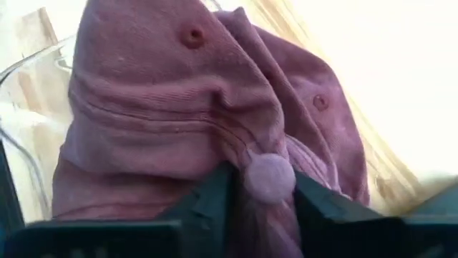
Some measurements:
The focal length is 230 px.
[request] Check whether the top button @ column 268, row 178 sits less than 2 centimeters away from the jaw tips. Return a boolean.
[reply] False
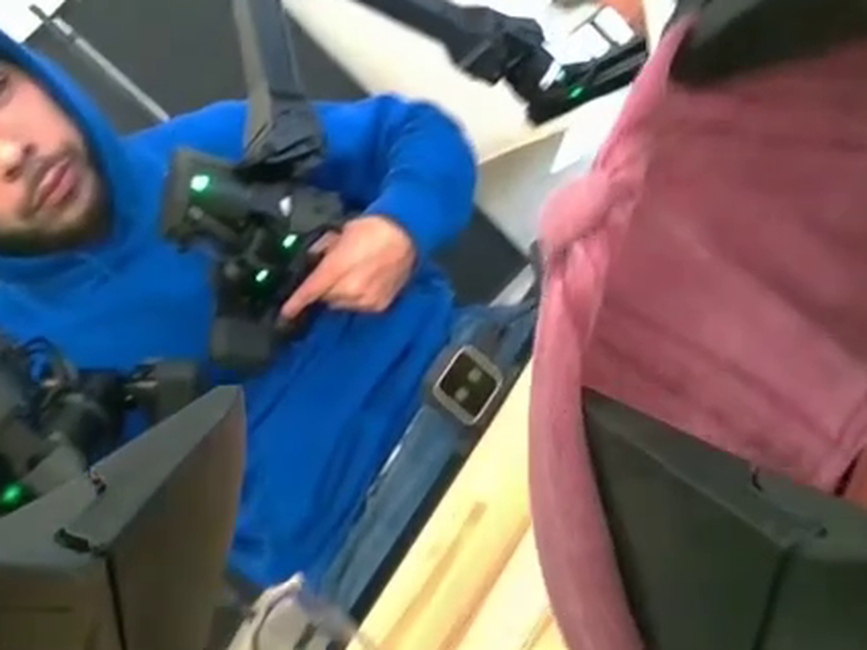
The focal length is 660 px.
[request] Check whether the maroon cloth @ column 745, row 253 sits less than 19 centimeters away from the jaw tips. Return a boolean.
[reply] True
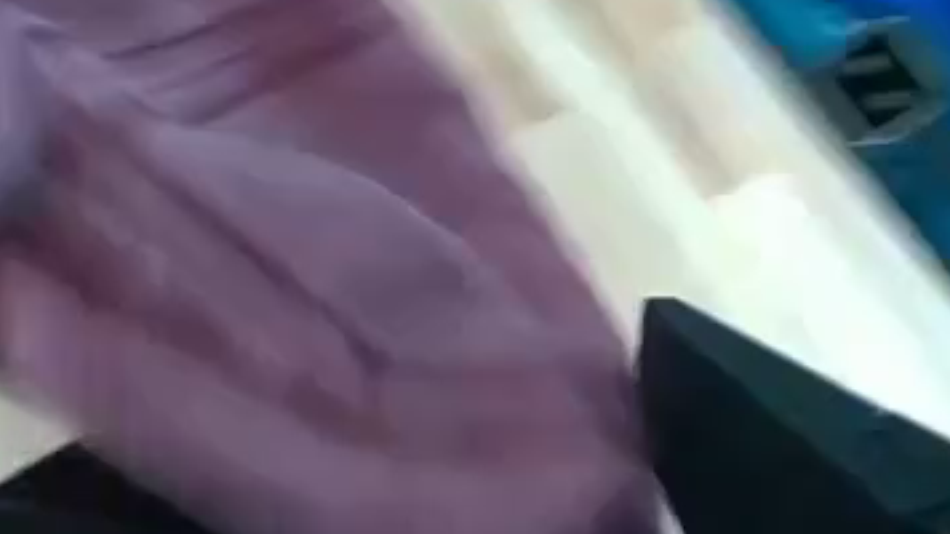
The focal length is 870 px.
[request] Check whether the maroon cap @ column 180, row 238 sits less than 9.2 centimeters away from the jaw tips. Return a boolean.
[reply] True
